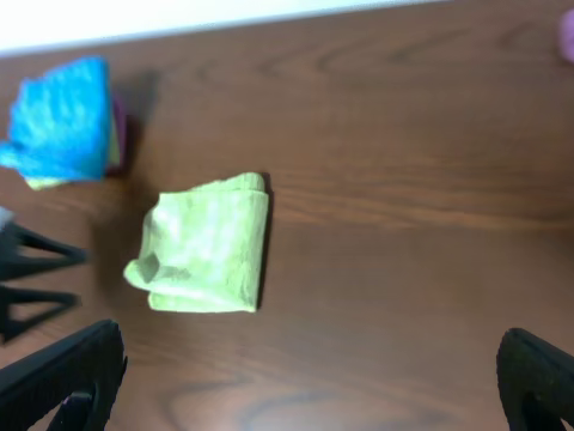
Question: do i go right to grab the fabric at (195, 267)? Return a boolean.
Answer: False

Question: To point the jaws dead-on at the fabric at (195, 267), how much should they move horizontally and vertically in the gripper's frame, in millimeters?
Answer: Left 133mm and down 174mm.

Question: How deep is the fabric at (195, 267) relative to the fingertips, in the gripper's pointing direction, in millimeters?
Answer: Roughly 314mm.

